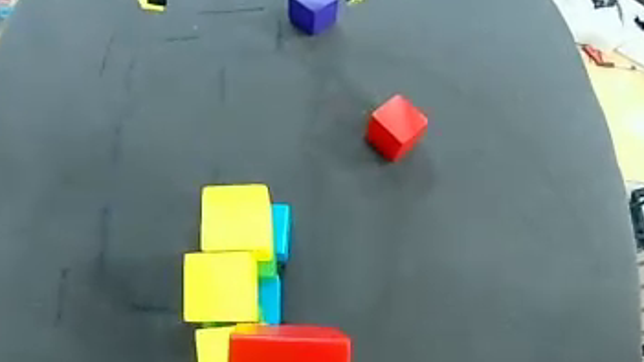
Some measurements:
For which would a laser rangefinder at the camera measure a shorter light flight time: the yellow cube at (235, 210) or the small purple cube at (312, 8)? Format: JSON
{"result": "the yellow cube"}

With +z pointing forward from the camera, does the yellow cube at (235, 210) have the greater z coordinate compared with the small purple cube at (312, 8)? Format: JSON
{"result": "no"}

Which is nearer to bumping into the bottom border of the picture: the small purple cube at (312, 8) or the yellow cube at (235, 210)? Format: JSON
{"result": "the yellow cube"}

